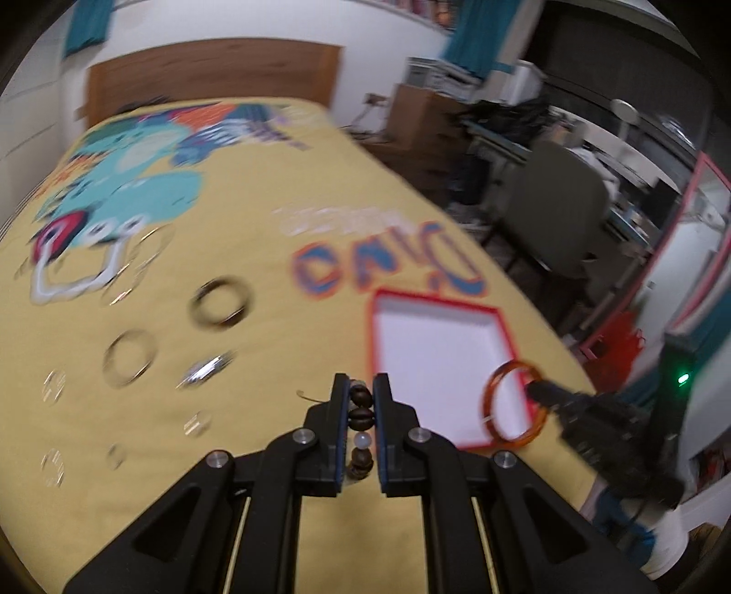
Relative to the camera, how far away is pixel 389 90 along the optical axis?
1.48 m

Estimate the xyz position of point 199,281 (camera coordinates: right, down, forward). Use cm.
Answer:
(-22.0, -3.7, 33.6)

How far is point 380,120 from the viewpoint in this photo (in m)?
1.66

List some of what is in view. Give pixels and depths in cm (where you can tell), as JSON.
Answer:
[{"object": "dark bangle", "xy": [222, 300]}, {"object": "amber bangle", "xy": [491, 391]}, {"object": "chair", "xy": [558, 214], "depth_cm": 78.4}, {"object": "silver bangle", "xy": [203, 369]}, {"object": "thin metal bangle", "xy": [129, 363]}, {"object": "brown bead bracelet", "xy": [360, 418]}]

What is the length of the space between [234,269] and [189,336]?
0.402 ft

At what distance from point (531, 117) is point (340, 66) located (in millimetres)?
1151

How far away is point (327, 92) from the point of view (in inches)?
52.24

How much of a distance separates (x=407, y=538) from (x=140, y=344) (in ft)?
1.16

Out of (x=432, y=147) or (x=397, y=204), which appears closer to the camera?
(x=397, y=204)

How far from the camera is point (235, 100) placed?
968 millimetres

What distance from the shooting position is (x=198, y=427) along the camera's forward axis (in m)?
0.22

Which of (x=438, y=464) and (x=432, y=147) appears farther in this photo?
(x=432, y=147)

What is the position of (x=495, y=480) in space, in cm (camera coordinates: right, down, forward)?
(3.3, 4.3, 5.4)

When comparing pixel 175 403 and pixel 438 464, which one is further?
pixel 175 403

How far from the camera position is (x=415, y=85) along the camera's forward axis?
4.474ft

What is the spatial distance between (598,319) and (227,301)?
5.624 ft

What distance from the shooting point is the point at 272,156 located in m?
0.73

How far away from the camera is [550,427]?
0.31 metres
